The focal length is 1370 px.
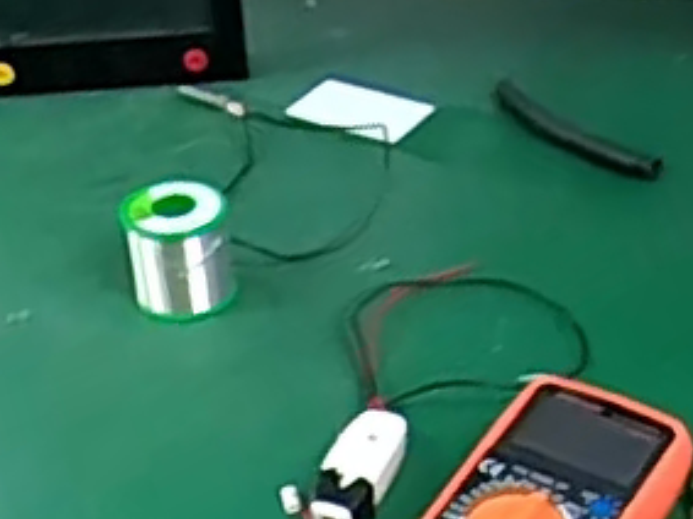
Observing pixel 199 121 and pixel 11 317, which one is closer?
pixel 11 317

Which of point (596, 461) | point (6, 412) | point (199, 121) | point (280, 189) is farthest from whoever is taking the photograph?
point (199, 121)

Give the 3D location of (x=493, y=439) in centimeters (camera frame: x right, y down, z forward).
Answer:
(6.4, 7.9, 59.1)

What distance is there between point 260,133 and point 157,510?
0.340 metres

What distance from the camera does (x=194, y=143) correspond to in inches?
34.96

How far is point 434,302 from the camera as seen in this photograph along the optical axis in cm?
74.7

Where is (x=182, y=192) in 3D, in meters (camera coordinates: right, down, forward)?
(-0.086, -0.035, 0.731)

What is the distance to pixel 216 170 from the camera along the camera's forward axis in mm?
861

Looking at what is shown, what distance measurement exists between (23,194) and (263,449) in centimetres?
27.9

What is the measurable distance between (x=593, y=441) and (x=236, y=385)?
195 millimetres

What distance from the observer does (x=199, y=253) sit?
0.732m

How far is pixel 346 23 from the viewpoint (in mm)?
1066

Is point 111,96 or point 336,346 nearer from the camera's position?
point 336,346

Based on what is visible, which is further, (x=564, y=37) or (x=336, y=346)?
(x=564, y=37)

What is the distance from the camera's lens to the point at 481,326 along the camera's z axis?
730 millimetres

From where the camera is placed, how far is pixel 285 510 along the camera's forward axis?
61.2cm

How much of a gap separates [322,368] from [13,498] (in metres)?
0.161

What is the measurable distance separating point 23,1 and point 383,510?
0.624 metres

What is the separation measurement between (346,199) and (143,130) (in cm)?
18.0

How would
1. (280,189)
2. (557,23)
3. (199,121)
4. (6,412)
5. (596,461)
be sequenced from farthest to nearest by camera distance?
(557,23)
(199,121)
(280,189)
(6,412)
(596,461)

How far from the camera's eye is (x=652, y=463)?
564mm

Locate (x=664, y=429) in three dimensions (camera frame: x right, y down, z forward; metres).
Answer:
(0.138, 0.074, 0.581)

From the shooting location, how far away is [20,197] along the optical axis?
0.841 meters
